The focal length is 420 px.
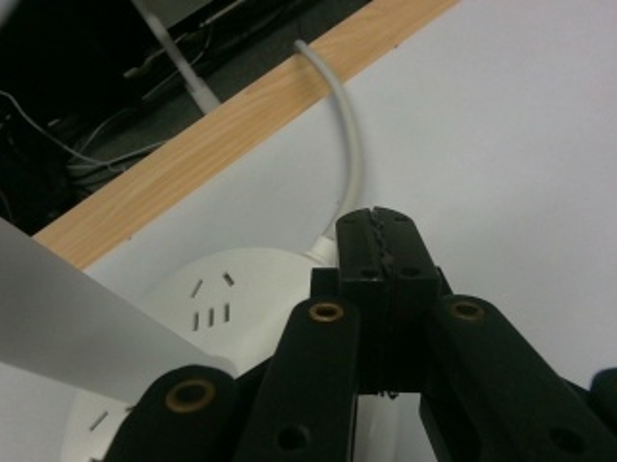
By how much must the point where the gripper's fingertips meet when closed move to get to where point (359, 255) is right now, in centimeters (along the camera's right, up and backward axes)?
(-0.5, 0.3, 2.6)

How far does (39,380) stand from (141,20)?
4.978 feet

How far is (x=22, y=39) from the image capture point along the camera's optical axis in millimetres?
1363

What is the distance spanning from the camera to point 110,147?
5.249 feet

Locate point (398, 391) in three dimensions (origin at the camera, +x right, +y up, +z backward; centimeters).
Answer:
(1.8, -3.2, -8.2)

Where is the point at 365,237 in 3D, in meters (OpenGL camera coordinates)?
(0.013, -0.002, -0.094)

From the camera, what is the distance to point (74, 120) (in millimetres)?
1592

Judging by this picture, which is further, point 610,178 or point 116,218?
point 116,218

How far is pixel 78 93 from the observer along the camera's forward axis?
152.8cm

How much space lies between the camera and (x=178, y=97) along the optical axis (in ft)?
5.395

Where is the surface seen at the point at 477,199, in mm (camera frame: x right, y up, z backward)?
(74, 14, -180)

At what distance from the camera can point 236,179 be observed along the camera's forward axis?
24.5 centimetres

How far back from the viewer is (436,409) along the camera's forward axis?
0.074 meters

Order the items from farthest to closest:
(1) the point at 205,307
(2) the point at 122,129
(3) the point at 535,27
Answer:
(2) the point at 122,129 → (3) the point at 535,27 → (1) the point at 205,307

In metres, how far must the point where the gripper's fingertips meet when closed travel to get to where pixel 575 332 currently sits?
0.083

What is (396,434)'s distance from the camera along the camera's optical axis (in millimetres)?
129

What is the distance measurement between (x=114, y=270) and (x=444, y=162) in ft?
0.610

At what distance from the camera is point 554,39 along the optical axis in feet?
0.716

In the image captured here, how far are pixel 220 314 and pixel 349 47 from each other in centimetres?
24.0

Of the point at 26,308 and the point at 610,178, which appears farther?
the point at 610,178

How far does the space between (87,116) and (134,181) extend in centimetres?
150.7

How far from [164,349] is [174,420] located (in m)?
0.045

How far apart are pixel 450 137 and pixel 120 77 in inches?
63.35

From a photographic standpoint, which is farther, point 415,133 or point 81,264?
point 81,264

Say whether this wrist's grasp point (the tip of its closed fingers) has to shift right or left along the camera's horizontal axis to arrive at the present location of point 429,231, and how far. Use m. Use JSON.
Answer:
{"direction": "right", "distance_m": 0.036}

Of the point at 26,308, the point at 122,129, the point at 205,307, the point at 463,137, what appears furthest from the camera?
the point at 122,129

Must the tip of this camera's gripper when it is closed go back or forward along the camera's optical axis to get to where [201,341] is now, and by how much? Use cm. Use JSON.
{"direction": "forward", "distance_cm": 3.8}
